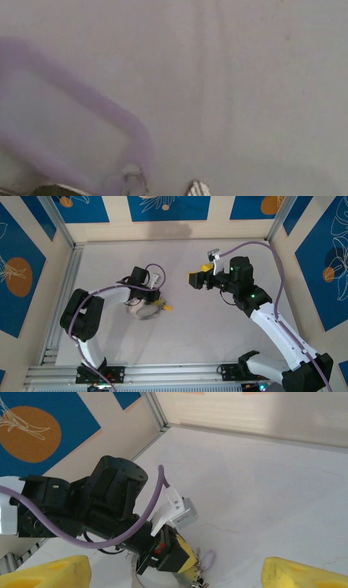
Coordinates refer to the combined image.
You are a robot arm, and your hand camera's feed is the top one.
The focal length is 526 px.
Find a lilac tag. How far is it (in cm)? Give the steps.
Location: (42, 114)
Opposite edges: (25, 161), (80, 80)
Apparent size = sqrt((80 - 25)^2 + (161 - 80)^2) = 98 px
Physical size ≈ 2.3 cm
Distance = focal length * physical size / apparent size = 526 * 2.3 / 98 = 12.3 cm
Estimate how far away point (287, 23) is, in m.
0.153
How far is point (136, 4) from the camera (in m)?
0.137
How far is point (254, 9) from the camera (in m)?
0.149
